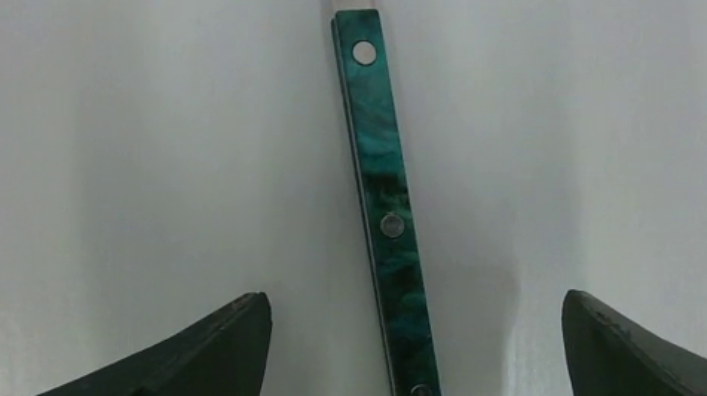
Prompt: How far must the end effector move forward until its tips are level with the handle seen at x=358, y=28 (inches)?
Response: 2.2 inches.

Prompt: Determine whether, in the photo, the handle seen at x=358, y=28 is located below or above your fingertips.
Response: Above.

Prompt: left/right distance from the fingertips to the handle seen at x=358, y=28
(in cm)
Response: 1.5 centimetres to the left.

